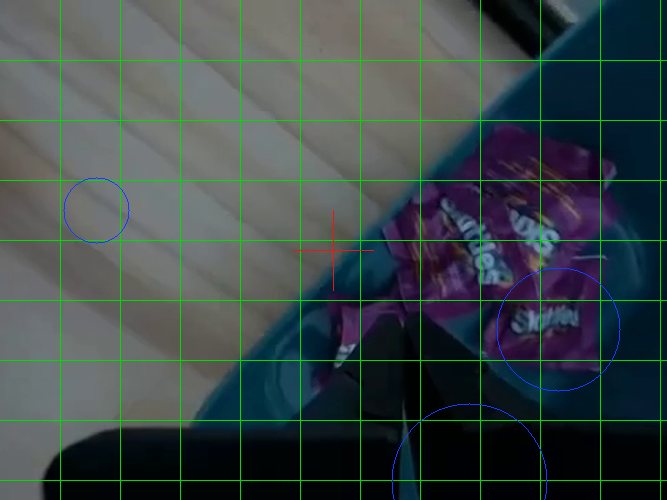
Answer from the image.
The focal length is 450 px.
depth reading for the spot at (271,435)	35 mm
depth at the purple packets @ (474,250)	242 mm
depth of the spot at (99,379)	251 mm
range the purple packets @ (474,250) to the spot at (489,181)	40 mm
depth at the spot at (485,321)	264 mm
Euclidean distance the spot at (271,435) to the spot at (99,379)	256 mm
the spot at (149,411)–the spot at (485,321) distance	200 mm
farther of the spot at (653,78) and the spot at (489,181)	the spot at (489,181)
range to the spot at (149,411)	254 mm
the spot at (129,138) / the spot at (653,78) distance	263 mm
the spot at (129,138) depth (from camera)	250 mm
